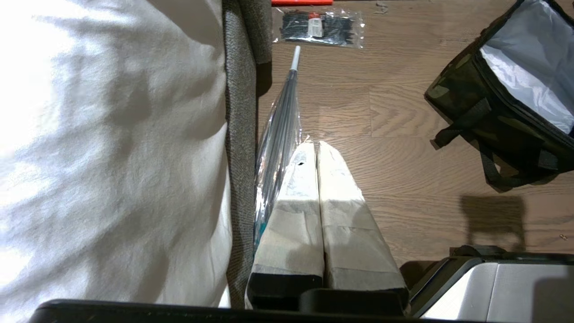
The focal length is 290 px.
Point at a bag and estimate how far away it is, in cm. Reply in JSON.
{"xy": [501, 91], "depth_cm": 50.7}
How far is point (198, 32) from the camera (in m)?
0.257
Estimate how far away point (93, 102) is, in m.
0.137
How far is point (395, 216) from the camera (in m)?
0.591
